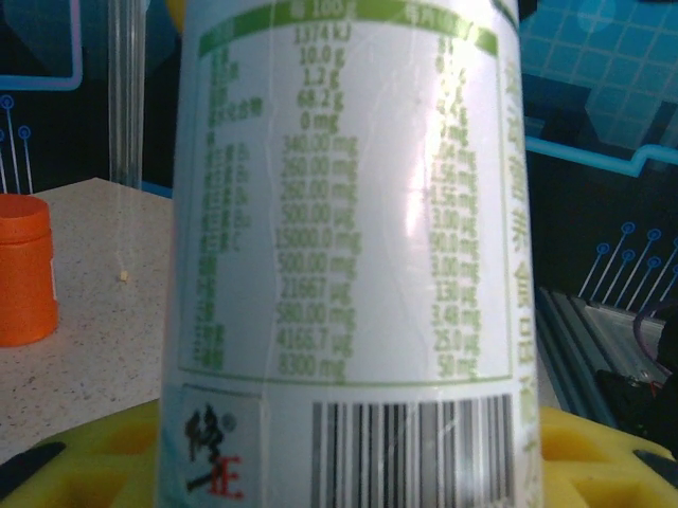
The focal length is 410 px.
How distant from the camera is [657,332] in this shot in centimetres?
58.9

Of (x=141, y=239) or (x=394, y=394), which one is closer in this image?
(x=394, y=394)

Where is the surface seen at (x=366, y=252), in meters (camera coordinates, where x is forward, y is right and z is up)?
(0.046, 0.003, 0.000)

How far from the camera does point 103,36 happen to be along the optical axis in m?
0.618

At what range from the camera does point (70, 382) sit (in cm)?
30.0

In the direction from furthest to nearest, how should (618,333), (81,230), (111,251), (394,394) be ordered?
(618,333) → (81,230) → (111,251) → (394,394)

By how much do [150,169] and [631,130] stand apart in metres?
0.751

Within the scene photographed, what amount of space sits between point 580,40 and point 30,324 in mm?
675

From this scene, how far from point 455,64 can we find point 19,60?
0.657m

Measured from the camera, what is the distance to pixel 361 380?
0.145 feet

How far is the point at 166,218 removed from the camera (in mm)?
597

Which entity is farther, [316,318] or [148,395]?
[148,395]

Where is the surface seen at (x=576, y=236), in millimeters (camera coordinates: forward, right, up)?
(608, 354, 25)

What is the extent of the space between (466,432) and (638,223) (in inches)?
26.84

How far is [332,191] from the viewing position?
0.046m

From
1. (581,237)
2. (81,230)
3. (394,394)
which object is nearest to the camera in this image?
(394,394)

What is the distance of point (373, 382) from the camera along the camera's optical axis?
0.145 feet

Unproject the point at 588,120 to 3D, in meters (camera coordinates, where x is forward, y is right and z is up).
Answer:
(0.554, 0.339, 0.181)

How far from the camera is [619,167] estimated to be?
0.565 metres

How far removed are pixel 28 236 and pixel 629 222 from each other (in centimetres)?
70.5

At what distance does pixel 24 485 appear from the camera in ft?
0.168

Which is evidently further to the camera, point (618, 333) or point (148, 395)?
point (618, 333)

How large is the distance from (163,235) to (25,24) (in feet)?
0.999
